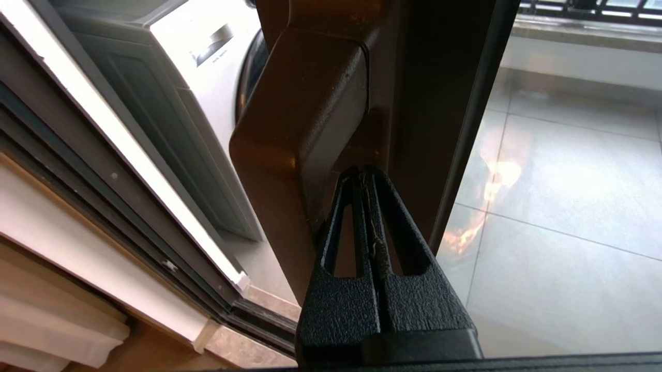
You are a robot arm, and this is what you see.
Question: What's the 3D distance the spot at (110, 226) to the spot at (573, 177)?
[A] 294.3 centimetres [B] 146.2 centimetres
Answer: B

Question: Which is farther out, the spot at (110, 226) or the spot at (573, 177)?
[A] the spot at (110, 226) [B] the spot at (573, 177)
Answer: B

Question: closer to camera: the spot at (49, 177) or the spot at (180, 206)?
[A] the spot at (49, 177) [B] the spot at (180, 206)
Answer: A

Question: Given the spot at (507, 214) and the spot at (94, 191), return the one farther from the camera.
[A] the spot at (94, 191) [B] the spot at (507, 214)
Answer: B

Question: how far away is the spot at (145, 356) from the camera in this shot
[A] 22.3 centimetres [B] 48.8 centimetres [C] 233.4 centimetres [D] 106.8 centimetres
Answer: D

